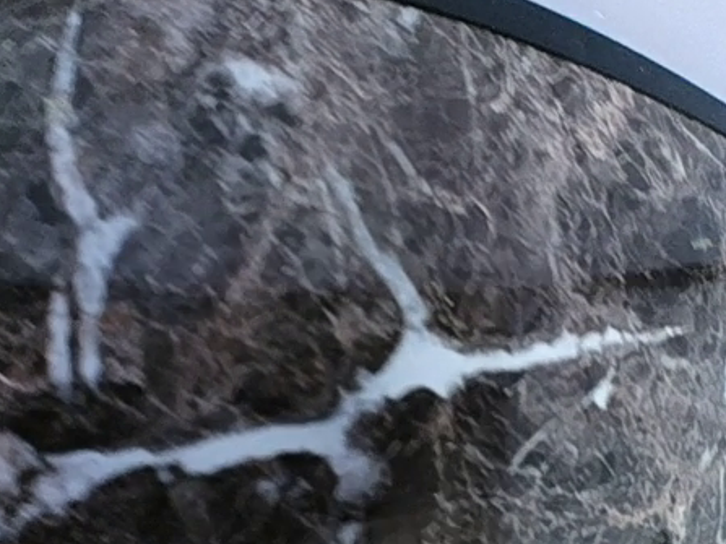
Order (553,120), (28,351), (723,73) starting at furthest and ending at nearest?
(723,73) → (553,120) → (28,351)

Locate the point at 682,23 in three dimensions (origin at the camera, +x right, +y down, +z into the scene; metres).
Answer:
(0.113, -0.091, 0.164)

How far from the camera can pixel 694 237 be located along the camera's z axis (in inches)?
6.64

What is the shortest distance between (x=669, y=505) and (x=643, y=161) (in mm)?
110

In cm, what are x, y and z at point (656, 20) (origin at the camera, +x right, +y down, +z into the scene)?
(10.2, -9.0, 16.3)

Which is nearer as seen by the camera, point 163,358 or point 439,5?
point 163,358

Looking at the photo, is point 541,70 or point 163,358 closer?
point 163,358

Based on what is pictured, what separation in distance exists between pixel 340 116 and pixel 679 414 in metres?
0.137

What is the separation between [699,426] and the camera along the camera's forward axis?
16.0 centimetres

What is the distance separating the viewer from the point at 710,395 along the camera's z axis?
164 millimetres

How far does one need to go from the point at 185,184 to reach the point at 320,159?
0.090ft

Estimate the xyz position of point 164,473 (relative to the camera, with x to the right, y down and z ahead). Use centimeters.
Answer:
(-3.5, 3.5, 8.8)

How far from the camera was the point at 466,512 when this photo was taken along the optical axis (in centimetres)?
11.4

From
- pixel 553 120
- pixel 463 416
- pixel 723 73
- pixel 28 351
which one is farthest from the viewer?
pixel 723 73

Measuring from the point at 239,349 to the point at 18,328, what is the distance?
40 mm

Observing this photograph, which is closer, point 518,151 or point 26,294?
point 26,294

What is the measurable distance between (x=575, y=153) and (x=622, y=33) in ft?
0.214

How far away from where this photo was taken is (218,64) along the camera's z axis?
10.3cm

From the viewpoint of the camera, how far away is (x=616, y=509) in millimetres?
137

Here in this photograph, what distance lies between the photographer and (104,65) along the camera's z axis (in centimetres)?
9.3

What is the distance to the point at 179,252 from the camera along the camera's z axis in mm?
95

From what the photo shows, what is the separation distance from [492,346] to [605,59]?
0.353 feet

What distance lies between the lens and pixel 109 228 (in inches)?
3.55
